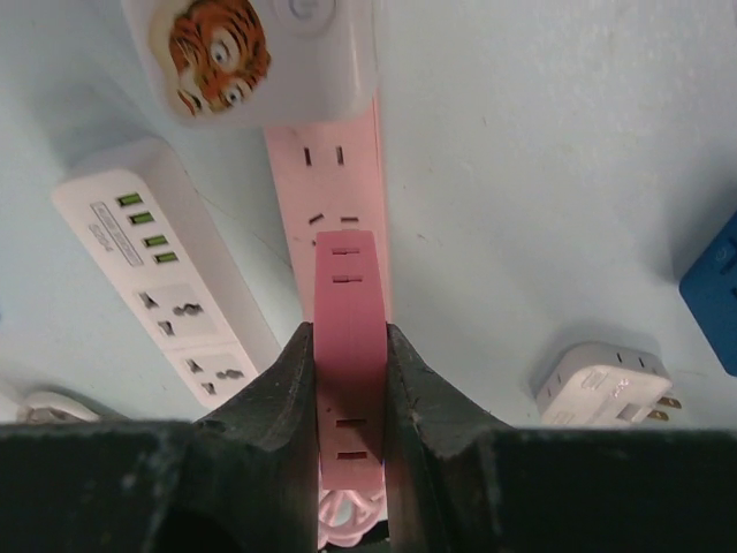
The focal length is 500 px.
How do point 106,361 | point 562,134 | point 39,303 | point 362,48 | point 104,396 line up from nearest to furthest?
point 362,48
point 562,134
point 39,303
point 106,361
point 104,396

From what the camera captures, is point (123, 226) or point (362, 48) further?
point (123, 226)

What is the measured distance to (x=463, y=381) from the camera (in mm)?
305

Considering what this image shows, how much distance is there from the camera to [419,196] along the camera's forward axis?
228 millimetres

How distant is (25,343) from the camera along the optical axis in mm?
324

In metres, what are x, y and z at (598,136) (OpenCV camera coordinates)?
(0.093, -0.057, 0.204)

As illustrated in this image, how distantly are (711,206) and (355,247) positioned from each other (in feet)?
0.56

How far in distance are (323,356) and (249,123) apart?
0.199 feet

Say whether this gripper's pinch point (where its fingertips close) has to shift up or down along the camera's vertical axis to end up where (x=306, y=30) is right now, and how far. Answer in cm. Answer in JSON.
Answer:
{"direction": "up", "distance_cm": 7.1}

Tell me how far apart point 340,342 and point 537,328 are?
0.604 feet

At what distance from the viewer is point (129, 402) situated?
0.35 metres

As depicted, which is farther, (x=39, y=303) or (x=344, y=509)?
(x=344, y=509)

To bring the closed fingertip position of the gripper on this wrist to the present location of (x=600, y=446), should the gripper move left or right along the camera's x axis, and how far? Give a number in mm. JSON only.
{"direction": "right", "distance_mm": 20}

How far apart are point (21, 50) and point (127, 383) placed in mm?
220

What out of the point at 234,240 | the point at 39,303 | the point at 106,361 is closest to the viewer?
the point at 234,240

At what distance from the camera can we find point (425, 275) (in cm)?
25.7

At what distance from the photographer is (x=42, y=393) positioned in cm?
34.8

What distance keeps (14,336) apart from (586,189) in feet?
1.17

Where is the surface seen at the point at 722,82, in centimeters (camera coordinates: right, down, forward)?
(13.2, -7.2, 18.7)

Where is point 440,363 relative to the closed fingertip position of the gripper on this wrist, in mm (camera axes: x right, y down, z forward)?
(47, 34, 147)

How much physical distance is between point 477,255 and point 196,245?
0.14 m

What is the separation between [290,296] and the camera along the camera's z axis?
27.5cm

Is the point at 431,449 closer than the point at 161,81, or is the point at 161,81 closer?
the point at 431,449

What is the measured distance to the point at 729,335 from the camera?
0.676 ft

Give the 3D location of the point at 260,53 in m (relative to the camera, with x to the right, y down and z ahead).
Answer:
(-0.025, -0.051, 0.112)

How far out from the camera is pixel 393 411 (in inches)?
4.14

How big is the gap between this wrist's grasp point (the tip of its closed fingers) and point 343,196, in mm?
71
